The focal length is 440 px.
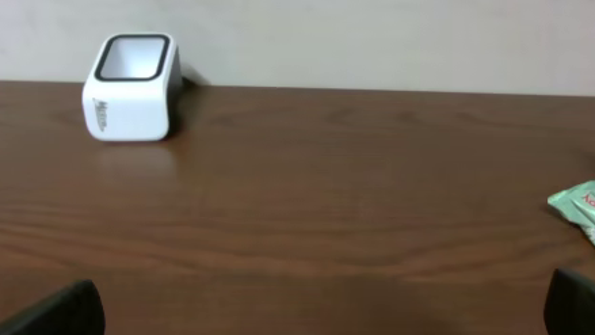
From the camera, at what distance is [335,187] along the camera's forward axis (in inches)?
16.29

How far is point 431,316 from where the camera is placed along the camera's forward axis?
0.291 metres

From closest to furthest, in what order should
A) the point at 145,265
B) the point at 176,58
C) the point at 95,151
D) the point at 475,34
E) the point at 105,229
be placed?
the point at 145,265
the point at 105,229
the point at 95,151
the point at 176,58
the point at 475,34

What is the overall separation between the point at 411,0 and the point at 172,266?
1.375 ft

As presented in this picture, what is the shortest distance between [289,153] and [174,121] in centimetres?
15.2

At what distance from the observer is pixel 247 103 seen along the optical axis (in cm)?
56.6

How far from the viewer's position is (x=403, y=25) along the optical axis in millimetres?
553

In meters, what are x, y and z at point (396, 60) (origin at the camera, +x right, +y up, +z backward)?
(0.132, 0.143, -0.579)

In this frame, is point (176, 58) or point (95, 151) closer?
point (95, 151)

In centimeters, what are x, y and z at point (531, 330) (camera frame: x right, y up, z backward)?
(15.2, -10.6, -28.0)

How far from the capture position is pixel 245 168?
0.441 m

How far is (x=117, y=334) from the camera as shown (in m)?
0.283

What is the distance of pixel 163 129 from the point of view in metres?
0.462

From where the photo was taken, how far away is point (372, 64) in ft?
1.914

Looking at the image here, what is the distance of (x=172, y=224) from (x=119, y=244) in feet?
0.141

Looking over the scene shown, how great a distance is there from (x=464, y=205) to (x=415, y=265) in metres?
0.095

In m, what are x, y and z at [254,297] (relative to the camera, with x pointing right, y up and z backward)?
(-0.029, -0.089, -0.306)

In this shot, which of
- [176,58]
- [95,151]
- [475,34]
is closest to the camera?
[95,151]

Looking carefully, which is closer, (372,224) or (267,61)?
(372,224)

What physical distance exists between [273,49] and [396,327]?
15.80 inches

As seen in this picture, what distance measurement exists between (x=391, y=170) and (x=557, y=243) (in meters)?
0.159

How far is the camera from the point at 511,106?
56.8 centimetres

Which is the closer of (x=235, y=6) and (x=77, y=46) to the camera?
(x=235, y=6)
